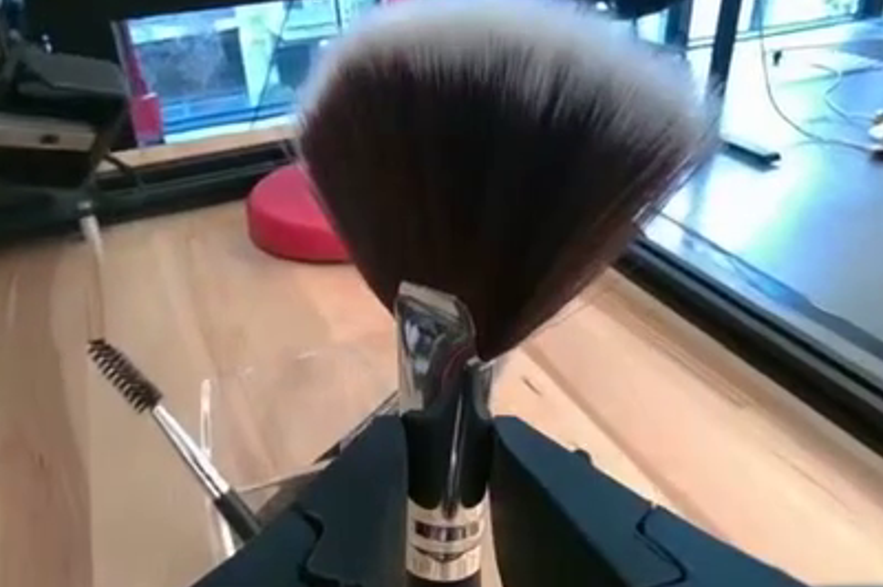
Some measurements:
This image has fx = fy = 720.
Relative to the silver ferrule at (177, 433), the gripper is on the right.
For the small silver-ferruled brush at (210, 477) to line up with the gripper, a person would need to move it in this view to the right.
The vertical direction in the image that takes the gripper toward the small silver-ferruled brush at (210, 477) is down.
